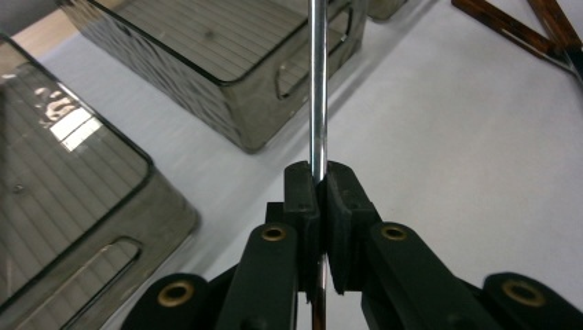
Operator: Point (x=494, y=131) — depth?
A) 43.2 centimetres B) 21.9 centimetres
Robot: B
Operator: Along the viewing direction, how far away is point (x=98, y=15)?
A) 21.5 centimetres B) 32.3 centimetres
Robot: A
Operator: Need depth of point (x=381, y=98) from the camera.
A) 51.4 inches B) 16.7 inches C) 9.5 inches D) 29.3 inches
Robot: C
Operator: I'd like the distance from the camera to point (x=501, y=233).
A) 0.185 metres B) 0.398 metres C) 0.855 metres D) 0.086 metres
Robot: A
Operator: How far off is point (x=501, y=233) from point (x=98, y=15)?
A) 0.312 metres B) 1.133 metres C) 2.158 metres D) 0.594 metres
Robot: A
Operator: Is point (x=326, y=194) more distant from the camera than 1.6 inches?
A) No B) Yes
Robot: B
